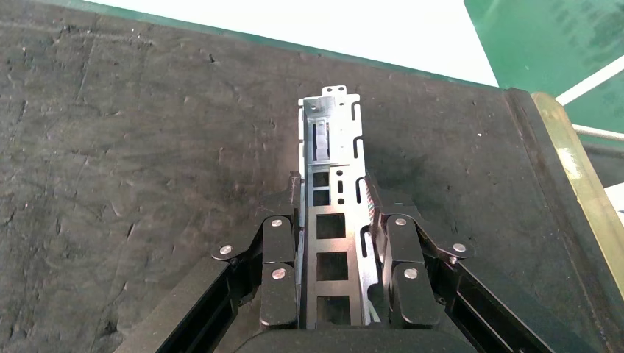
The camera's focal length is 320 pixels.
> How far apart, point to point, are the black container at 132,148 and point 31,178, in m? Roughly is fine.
0.04 m.
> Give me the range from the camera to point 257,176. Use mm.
173 mm.
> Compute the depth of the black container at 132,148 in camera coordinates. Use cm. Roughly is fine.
16 cm.
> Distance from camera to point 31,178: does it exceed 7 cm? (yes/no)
Yes.
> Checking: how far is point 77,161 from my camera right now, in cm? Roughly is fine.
15 cm.
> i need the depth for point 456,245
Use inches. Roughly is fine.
4 in.
